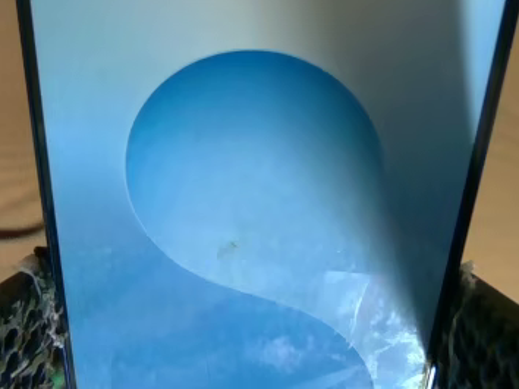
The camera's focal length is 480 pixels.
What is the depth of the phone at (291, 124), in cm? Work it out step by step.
Physical span ≈ 7.8 cm
Endpoints: (33, 123), (490, 125)
Span in pixels = √((490 - 33)² + (125 - 123)²) = 457 px
Depth = focal length × physical span / span in pixels = 480 × 7.8 / 457 = 8.2 cm
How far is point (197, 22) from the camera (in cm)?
7.6
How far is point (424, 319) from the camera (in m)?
0.092
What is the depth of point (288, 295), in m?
0.094
